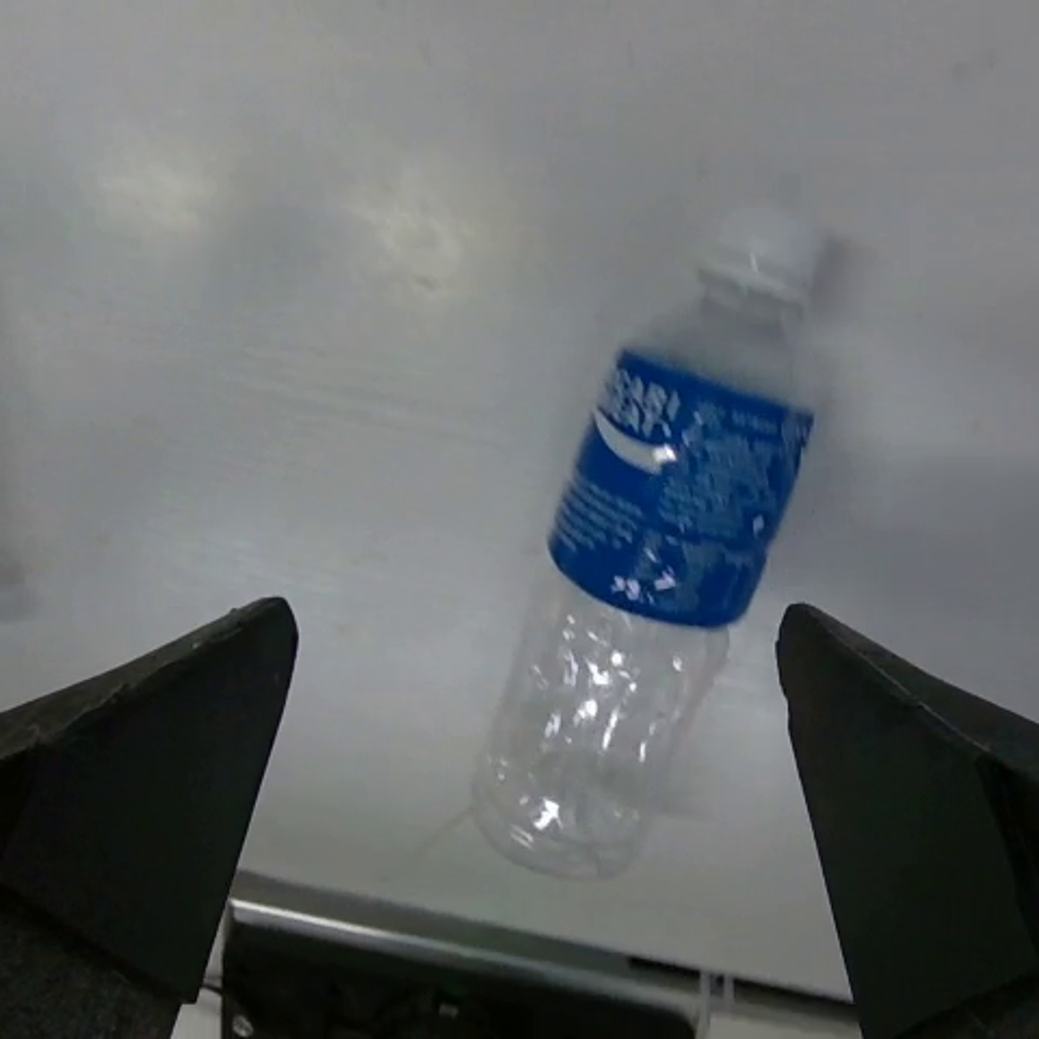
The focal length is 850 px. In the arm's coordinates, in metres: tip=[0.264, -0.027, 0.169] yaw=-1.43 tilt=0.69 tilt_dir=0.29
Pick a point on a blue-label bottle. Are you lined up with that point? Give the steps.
Blue-label bottle: at (676, 488)
Going straight down, the gripper lands at: (589, 516)
Gap right in the picture ≈ 0.025 m
Gap up in the picture ≈ 0.011 m
Picture right, in the arm's axes = (cos(yaw), sin(yaw)) = (cos(-1.43), sin(-1.43)) = (0.140, -0.990)
Picture up, in the arm's axes = (-sin(yaw), cos(yaw)) = (0.990, 0.140)
Move = gap right × picture right + gap up × picture up = 0.025 × (0.140, -0.990) + 0.011 × (0.990, 0.140) = (0.014, -0.023) m
Goal = tip + move = (0.264, -0.027) + (0.014, -0.023) = (0.278, -0.050) m
Distance to move = √(0.014² + (-0.023)²) = 0.027 m
Lined up (within 0.02 m)? 0.027 ≥ 0.02, so no
